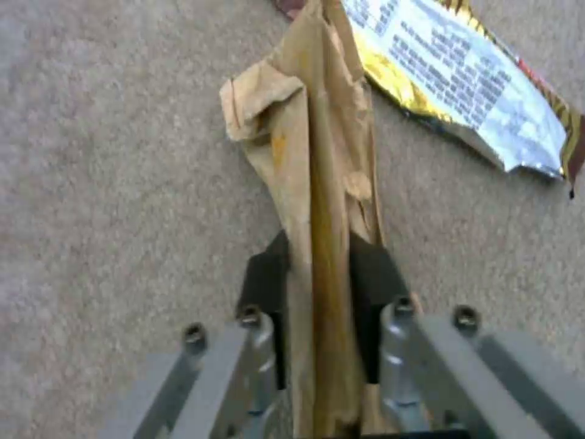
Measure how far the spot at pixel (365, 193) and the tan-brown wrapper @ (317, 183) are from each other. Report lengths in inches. Around 1.0 inches.
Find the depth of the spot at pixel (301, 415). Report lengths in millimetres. Estimated at 121 millimetres.
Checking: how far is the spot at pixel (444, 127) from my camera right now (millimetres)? About 155 millimetres from the camera.
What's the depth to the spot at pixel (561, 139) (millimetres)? Close to 153 millimetres.
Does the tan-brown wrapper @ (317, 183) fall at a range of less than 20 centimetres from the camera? Yes
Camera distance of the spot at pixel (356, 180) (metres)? It's roughly 0.132 metres from the lens.
